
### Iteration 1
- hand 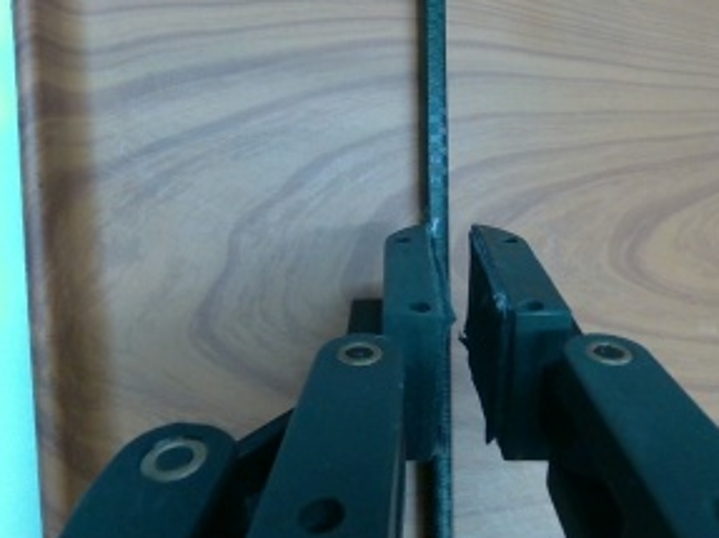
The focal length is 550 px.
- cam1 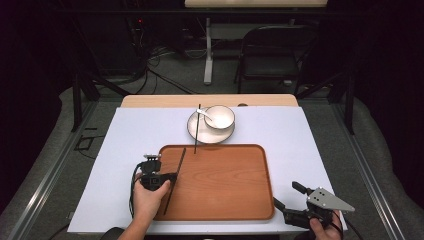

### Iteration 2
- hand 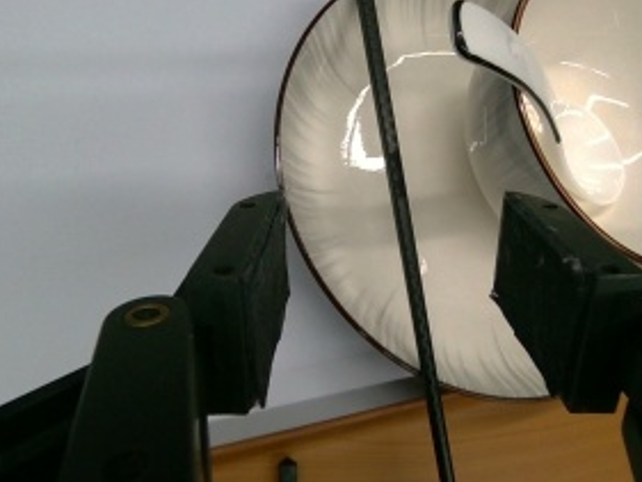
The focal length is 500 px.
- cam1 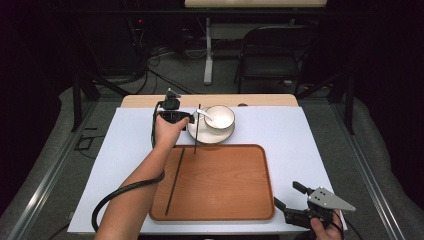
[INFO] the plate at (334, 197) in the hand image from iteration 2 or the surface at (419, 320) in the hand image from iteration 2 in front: The surface at (419, 320) in the hand image from iteration 2
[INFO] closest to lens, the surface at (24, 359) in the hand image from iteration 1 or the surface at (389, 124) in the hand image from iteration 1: The surface at (24, 359) in the hand image from iteration 1
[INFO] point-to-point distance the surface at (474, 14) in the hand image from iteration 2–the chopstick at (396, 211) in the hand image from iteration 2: 67mm
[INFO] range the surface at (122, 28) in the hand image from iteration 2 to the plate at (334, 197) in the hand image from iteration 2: 106mm
